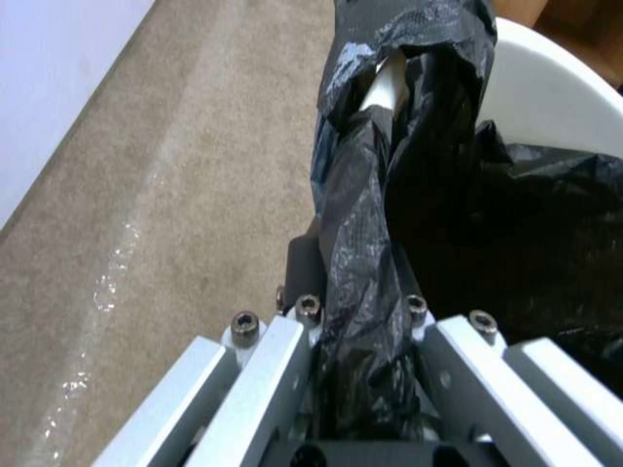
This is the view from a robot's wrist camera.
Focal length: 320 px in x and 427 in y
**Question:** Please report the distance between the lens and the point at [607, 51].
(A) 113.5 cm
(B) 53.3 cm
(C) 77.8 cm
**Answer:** A

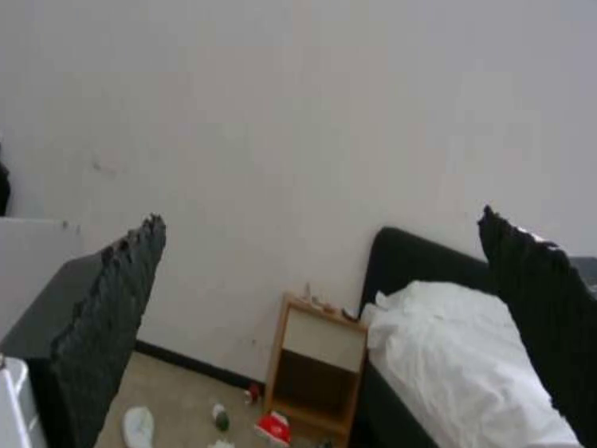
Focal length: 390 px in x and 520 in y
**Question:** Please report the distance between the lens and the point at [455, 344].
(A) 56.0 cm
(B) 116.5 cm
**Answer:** B

